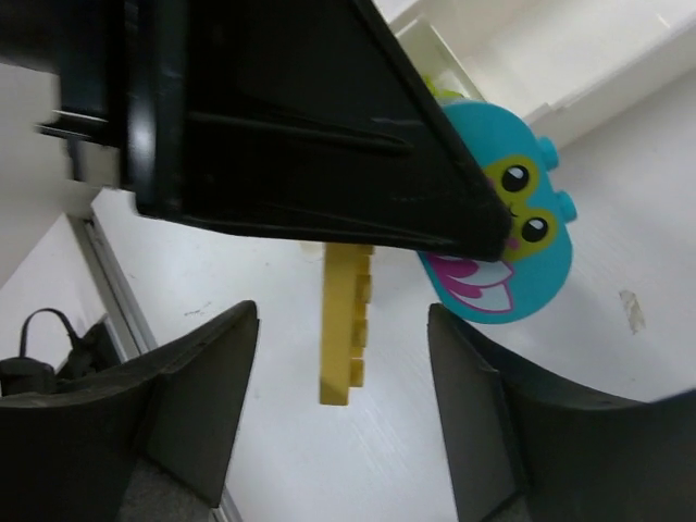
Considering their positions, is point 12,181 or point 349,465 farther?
point 12,181

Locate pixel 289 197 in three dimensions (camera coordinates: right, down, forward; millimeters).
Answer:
(-16, -14, 100)

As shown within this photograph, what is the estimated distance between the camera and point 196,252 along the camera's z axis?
501mm

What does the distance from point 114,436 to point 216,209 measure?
0.05 m

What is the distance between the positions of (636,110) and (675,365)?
0.19 metres

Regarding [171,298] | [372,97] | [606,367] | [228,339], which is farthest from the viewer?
[171,298]

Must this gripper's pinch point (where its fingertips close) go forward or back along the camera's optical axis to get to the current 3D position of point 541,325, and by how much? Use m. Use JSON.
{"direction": "forward", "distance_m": 0.180}

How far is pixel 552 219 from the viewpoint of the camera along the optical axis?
112 mm

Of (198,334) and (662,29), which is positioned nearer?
(198,334)

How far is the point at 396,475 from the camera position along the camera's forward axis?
1.163 ft

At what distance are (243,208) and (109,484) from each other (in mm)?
57

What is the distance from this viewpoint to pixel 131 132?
0.09 meters

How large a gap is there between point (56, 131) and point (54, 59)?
0.01 m

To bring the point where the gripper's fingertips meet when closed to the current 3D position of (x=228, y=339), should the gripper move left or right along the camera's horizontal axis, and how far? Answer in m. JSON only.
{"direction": "left", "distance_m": 0.030}

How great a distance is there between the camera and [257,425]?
16.59 inches

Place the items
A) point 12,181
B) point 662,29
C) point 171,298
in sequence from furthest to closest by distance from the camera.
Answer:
point 12,181, point 171,298, point 662,29

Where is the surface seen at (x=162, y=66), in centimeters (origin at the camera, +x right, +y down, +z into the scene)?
(-3.6, -3.5, 7.8)

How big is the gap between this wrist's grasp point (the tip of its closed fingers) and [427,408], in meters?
0.24

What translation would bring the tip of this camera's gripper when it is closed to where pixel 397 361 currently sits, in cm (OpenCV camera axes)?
(4.1, 7.1, 22.4)

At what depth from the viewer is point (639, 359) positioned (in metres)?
0.30

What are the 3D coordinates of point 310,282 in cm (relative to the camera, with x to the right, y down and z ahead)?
(-4.7, 2.4, 42.6)

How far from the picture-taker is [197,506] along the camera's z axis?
9.7 cm

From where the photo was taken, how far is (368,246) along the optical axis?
4.82 inches

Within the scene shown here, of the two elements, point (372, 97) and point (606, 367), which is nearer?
point (372, 97)

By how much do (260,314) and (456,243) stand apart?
0.36 m

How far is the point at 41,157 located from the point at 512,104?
0.57m

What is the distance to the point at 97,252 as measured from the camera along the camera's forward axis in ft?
1.92
